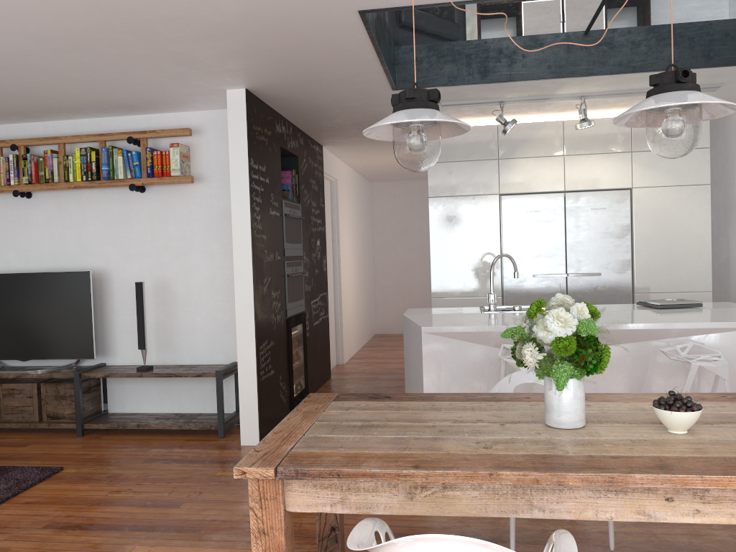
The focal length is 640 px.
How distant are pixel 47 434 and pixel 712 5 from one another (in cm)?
560

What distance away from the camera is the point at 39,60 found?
367 cm

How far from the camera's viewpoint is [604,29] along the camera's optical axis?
4344mm

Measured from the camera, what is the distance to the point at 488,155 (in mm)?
5684

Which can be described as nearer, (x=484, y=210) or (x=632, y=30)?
(x=632, y=30)

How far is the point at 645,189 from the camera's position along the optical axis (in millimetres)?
5499

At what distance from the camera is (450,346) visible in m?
3.91

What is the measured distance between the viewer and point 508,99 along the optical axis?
4957 mm

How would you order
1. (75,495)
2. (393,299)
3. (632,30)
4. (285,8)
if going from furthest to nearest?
(393,299) > (632,30) > (75,495) > (285,8)

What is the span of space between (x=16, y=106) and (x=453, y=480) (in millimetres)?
4481

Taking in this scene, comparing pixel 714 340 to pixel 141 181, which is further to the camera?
pixel 141 181

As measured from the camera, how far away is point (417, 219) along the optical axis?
10382 mm

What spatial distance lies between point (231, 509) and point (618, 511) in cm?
225

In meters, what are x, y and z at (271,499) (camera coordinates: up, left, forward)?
(-0.65, 0.28, 1.84)

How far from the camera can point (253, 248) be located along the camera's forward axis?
4.48 metres

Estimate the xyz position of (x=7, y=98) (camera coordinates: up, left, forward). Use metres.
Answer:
(1.25, 2.53, 4.47)

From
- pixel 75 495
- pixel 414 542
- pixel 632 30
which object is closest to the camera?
pixel 414 542

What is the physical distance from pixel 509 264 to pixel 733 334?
2248 millimetres

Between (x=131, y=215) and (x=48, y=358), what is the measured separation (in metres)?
1.32

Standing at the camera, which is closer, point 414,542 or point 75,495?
point 414,542

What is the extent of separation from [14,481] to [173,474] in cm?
94

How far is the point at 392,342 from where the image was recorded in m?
9.50

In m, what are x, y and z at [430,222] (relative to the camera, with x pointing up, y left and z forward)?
(0.49, -0.57, 5.78)
